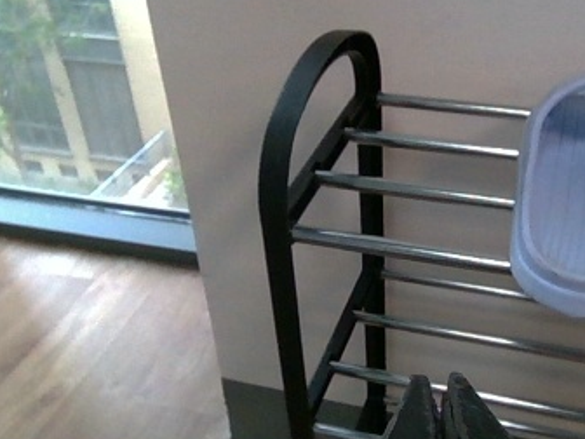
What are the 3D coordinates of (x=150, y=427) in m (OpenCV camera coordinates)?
(-0.186, 0.277, 0.943)

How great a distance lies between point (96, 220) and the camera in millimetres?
1344

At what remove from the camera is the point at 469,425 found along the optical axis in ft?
0.267

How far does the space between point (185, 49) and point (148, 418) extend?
0.562m

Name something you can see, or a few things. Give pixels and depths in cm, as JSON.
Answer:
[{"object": "black shoe rack", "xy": [321, 162], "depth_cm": 42.0}]

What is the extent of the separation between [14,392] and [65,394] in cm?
7.5

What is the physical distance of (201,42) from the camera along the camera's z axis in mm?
574

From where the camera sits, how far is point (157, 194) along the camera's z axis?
54.87 inches

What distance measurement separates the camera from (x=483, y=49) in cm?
48.6

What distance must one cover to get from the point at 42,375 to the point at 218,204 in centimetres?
54.0

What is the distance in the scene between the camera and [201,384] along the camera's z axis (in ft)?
3.279

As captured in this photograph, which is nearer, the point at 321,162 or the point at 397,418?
the point at 397,418

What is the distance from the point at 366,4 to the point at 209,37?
13.6 centimetres

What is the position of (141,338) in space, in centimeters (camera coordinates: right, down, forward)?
(-22.7, 18.3, 109.4)

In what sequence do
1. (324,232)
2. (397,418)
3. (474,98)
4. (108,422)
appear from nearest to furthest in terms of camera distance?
1. (397,418)
2. (324,232)
3. (474,98)
4. (108,422)

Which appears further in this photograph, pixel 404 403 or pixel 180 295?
pixel 180 295

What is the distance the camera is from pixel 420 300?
632 millimetres

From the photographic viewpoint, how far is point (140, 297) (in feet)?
3.876
